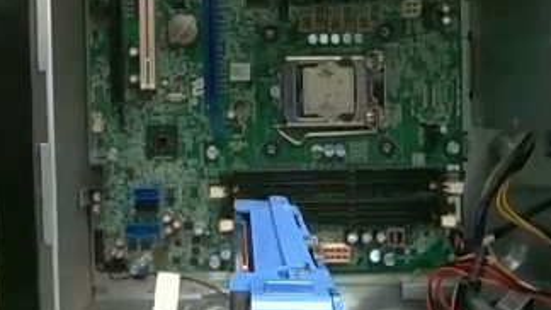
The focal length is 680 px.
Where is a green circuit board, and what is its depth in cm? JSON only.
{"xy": [279, 63], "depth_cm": 44.0}
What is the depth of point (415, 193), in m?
0.44
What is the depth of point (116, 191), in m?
0.45
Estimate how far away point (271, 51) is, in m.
0.44
